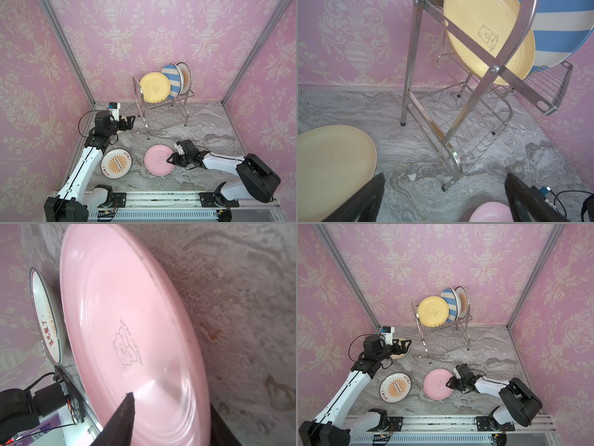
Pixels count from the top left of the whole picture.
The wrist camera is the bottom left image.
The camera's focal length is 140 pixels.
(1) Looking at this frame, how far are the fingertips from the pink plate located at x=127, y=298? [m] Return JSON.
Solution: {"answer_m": 0.076}
